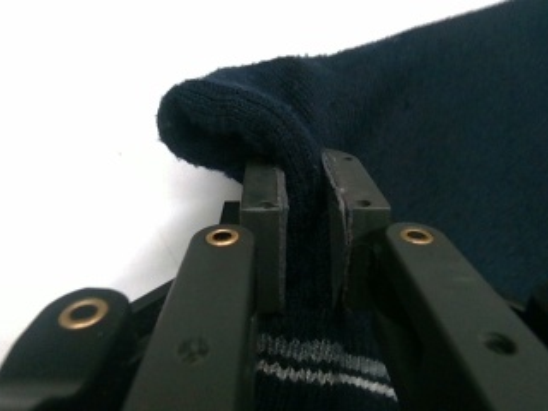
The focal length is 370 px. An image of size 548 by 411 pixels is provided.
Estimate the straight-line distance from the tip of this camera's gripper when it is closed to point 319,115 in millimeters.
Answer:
27

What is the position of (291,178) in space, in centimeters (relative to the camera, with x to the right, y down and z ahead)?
(0.5, -0.7, 9.9)

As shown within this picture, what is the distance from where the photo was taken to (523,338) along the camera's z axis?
5.1 cm

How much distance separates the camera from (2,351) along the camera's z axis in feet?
0.322

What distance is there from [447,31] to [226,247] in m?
0.155

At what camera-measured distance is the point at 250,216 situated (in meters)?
0.079

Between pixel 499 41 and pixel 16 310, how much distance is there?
0.706 ft

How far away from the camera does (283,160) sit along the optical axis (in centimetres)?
9.9

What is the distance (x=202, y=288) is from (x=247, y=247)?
14mm

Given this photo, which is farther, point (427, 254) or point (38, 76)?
point (38, 76)

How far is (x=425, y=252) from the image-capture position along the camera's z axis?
2.73 inches

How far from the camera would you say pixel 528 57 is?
16.8 cm

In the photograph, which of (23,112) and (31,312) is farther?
(23,112)

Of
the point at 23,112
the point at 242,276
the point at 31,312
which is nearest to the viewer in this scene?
the point at 242,276

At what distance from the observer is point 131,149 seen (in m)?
0.135

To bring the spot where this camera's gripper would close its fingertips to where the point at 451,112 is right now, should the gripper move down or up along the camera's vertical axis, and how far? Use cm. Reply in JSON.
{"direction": "up", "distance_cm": 3.2}

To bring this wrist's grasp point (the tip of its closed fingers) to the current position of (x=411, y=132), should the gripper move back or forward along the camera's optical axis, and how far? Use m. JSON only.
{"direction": "forward", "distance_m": 0.029}

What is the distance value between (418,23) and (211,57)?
114 mm

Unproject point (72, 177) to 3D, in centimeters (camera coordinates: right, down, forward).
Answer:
(-6.8, -1.0, 12.7)

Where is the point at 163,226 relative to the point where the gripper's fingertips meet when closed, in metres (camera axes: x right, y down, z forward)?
(-0.042, 0.011, 0.013)

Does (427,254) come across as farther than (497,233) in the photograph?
No

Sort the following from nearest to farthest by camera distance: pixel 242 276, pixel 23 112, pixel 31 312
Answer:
pixel 242 276 → pixel 31 312 → pixel 23 112

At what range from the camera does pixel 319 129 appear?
11.5 cm

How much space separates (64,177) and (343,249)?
0.322 feet

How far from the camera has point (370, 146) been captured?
0.130 m

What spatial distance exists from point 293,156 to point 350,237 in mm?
29

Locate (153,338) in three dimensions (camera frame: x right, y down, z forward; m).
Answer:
(-0.017, 0.019, 0.052)
